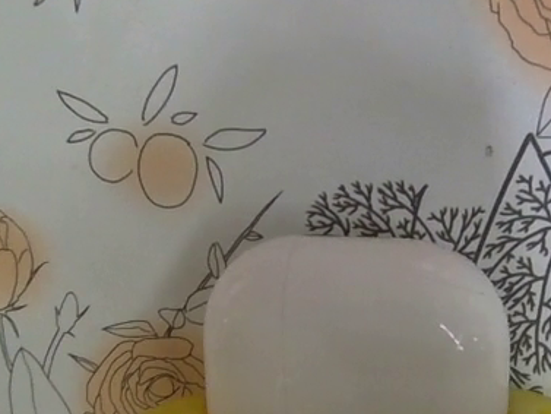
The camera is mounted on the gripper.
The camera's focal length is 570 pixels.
Prompt: Tell me how far it is between the surface at (x=202, y=274) and the white case at (x=357, y=363).
Response: 3.7 cm.

Prompt: Find the depth of the surface at (x=85, y=87).
Response: 10.3 cm.

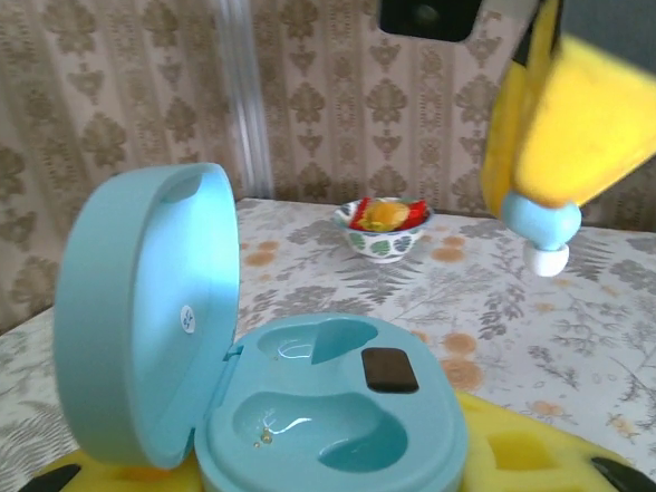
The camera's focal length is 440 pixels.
Prompt: Tell me how far it is between the surface at (x=132, y=267) and the lid at (x=145, y=314).
Response: 2.0 cm.

Prompt: Find the depth of the surface at (x=32, y=166).
Response: 48.1 cm.

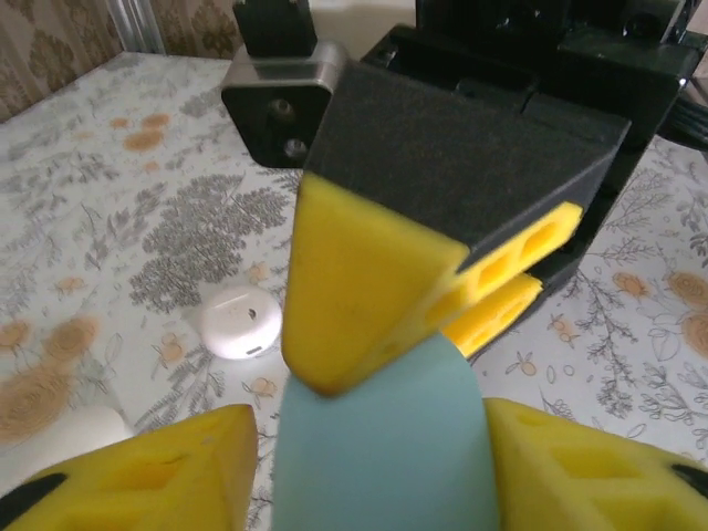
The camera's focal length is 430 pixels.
Prompt: Tell me how far it is between the surface at (x=438, y=302) and the white case at (x=239, y=323).
Response: 18.9 cm.

Prompt: Find the depth of the surface at (x=76, y=404).
Response: 23.4 cm.

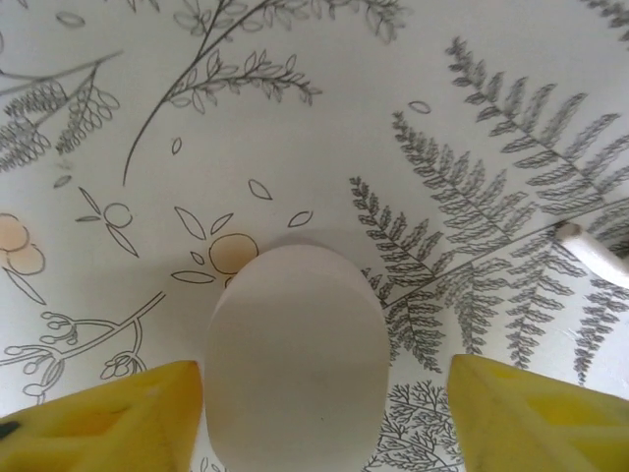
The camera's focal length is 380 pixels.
Prompt: Tell me how far it is between the surface at (x=583, y=245) and the white pebble-shaped charging case at (x=294, y=359).
Response: 7.8 cm.

Prompt: Find the depth of the white pebble-shaped charging case at (x=294, y=359).
Response: 7.7 cm.

